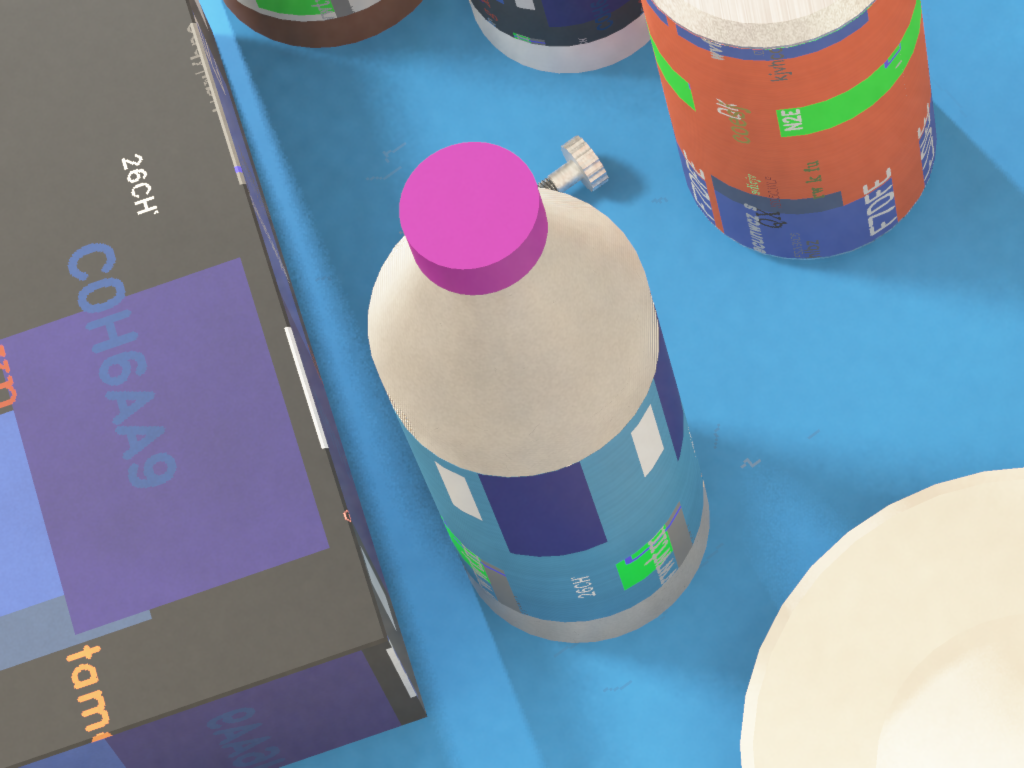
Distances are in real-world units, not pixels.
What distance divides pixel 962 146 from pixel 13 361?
0.25 m

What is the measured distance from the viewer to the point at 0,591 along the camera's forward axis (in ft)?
3.21

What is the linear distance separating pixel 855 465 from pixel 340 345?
13.8 cm

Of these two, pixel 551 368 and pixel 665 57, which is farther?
pixel 665 57

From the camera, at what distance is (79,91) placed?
1030mm

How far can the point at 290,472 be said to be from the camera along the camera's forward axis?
38.51 inches

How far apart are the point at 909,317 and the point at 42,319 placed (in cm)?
21.9

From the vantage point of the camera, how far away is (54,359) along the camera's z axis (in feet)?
3.28

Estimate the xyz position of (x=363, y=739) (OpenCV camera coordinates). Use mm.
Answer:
(-37, 88, 1008)

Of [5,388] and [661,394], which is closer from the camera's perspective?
[661,394]

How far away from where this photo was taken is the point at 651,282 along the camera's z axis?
1047 mm

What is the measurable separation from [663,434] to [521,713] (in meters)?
0.10

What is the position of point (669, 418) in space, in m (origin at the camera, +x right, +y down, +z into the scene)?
(0.036, 0.008, 0.941)

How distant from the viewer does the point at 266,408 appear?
3.235 ft

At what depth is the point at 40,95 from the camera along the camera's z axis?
40.59 inches

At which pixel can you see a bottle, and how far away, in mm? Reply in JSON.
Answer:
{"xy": [538, 398], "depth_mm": 888}

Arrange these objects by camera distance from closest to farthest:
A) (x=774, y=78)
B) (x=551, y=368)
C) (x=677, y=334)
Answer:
(x=551, y=368)
(x=774, y=78)
(x=677, y=334)

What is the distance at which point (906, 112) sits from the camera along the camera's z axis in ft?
3.27
